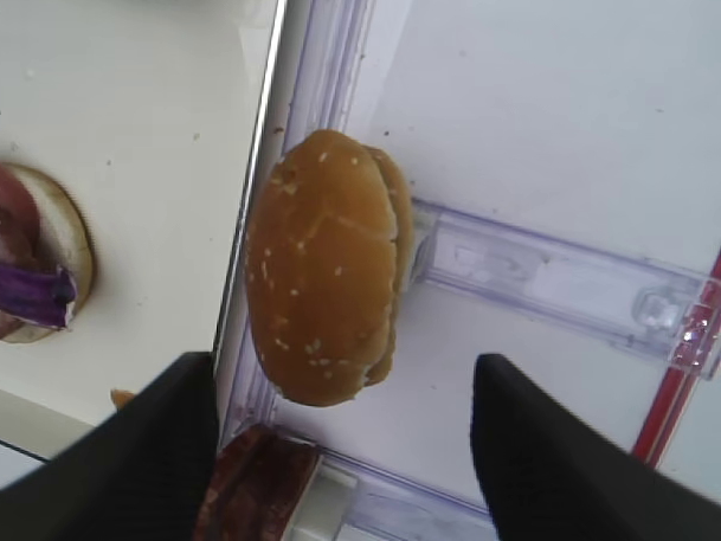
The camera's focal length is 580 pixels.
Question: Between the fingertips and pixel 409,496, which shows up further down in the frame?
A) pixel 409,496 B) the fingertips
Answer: A

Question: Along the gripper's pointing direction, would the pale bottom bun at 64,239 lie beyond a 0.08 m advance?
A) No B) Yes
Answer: B

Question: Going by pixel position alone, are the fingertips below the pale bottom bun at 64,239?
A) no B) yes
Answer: B

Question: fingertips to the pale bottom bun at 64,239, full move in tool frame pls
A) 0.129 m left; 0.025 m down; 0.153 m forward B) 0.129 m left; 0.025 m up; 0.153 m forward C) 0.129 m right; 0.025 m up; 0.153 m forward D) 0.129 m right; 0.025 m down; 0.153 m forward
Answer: A

